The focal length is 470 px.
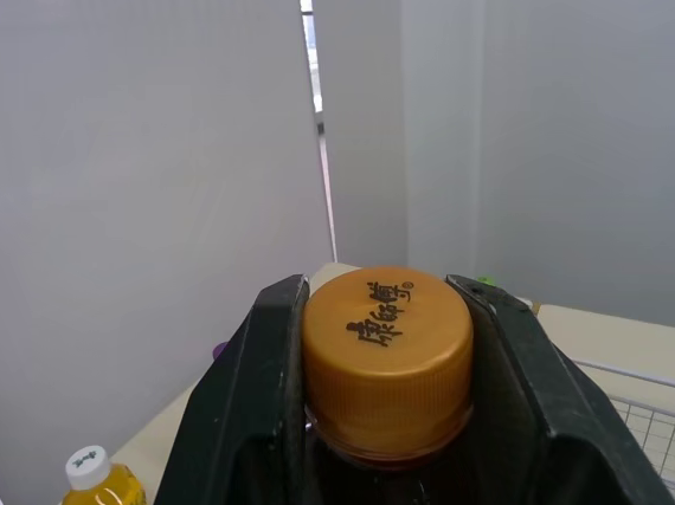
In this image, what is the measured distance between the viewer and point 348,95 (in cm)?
90.1

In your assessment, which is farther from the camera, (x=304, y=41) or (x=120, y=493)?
(x=304, y=41)

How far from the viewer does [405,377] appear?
69 millimetres

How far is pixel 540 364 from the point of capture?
6.6cm

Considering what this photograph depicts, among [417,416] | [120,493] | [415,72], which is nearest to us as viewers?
[417,416]

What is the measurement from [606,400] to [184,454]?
0.056 m

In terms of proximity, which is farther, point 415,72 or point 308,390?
point 415,72

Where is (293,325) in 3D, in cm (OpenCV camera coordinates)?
(-0.7, 1.2, 7.5)

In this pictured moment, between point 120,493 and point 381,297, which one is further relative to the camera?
point 120,493

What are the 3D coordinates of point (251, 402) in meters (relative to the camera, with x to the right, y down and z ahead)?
(-0.011, 0.020, 0.061)

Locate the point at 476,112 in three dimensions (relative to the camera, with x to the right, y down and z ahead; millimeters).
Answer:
(312, -313, 1036)

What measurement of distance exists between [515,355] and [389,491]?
3.2cm

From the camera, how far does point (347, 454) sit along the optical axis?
79mm

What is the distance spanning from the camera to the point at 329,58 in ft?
2.933

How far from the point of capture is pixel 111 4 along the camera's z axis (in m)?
0.618

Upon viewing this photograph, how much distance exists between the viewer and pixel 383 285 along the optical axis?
91mm

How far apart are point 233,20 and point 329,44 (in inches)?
7.35

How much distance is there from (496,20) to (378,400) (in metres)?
1.013

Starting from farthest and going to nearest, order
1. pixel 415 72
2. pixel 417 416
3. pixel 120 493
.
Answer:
pixel 415 72 > pixel 120 493 > pixel 417 416

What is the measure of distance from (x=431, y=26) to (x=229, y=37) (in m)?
0.363

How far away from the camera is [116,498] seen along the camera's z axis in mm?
359

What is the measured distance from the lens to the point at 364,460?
0.078 metres

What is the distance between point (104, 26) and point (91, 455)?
54.1cm
